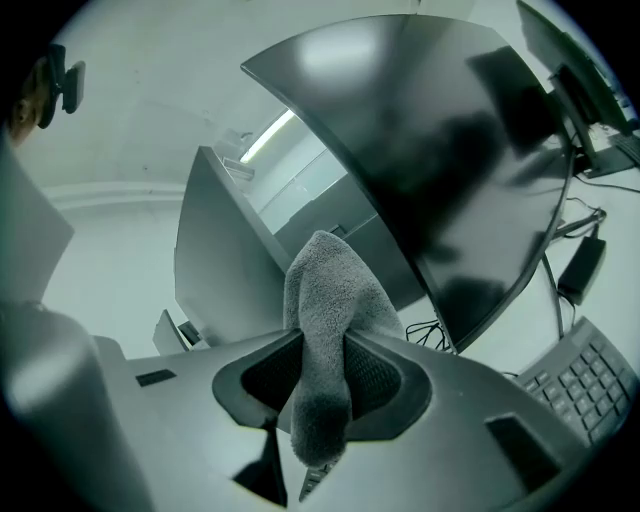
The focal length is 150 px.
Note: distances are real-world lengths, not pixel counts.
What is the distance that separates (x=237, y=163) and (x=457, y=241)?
3219 millimetres

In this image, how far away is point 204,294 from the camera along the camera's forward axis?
21.9cm

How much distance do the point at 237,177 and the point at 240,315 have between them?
3.17 m

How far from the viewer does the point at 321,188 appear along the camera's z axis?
2613 millimetres

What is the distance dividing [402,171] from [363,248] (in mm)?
278

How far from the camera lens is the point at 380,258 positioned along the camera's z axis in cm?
35.4

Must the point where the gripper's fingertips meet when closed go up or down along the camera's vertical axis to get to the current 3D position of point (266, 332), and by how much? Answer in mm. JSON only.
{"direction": "down", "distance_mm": 45}

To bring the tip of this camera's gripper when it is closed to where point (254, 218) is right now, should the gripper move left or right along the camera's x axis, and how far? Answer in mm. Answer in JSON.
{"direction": "left", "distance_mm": 50}

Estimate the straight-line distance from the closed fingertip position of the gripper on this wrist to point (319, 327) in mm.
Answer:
11

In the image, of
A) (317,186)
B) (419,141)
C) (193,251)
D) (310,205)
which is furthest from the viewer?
(317,186)

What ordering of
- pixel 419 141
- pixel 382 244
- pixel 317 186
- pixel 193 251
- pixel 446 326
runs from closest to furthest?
pixel 419 141, pixel 446 326, pixel 193 251, pixel 382 244, pixel 317 186

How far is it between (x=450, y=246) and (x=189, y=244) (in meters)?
0.30

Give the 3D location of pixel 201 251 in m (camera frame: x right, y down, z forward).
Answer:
(-0.156, -0.004, 0.168)

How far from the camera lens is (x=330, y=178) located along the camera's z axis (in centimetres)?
253.4

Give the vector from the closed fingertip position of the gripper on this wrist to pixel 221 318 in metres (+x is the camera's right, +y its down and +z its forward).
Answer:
(-0.167, 0.059, 0.119)

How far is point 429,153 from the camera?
0.08m

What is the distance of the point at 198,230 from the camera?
15.4 centimetres

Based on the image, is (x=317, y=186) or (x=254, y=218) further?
(x=317, y=186)

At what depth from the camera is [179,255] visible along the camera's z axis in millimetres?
215

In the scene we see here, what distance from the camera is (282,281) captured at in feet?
0.41

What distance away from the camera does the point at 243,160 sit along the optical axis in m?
1.99

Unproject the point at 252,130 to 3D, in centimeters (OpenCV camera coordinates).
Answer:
(-128.1, -233.3, 221.5)

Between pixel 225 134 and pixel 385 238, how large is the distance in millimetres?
3140

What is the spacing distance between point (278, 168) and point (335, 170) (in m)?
1.12

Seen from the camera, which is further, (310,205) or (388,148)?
(310,205)

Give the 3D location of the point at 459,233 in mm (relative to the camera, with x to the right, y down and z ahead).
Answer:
(105, -16, 90)

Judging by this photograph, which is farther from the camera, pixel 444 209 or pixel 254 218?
pixel 254 218
